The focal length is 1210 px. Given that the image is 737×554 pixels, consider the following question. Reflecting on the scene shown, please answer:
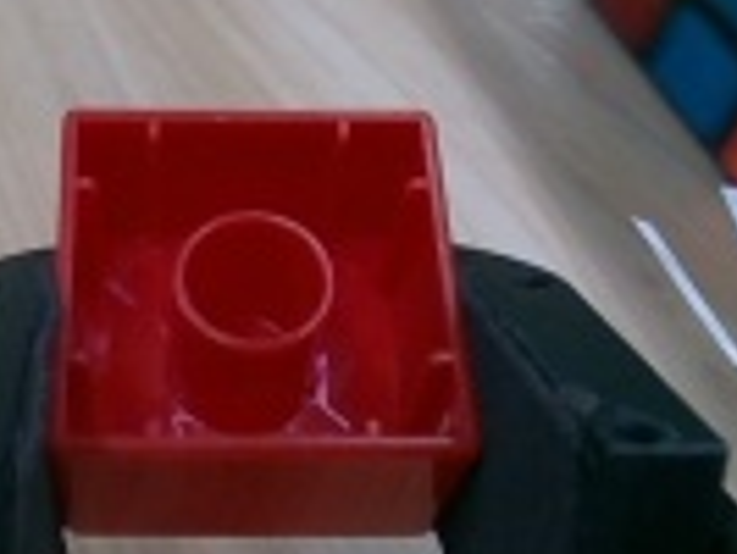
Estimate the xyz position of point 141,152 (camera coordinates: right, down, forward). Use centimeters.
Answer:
(-1.8, -1.0, 9.1)

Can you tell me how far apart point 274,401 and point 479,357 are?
16 mm

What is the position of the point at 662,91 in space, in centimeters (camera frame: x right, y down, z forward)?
(4.2, -2.7, 18.7)

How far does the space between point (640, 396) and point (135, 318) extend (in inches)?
1.52

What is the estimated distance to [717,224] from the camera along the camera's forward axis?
0.179 meters

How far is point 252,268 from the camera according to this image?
92 mm

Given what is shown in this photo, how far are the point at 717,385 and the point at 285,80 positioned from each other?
7.3cm

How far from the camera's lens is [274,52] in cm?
18.5

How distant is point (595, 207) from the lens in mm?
178

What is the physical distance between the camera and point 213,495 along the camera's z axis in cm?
8.4

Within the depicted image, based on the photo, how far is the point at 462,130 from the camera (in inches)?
7.16

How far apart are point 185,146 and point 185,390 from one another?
0.019 m

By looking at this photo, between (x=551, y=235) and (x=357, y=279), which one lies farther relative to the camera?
(x=551, y=235)

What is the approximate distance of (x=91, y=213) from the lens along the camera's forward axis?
0.299 feet

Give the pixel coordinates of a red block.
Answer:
[257,324]

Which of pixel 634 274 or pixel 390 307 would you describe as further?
pixel 634 274

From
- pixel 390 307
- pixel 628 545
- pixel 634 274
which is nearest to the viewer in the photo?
pixel 628 545

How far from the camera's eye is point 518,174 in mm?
179
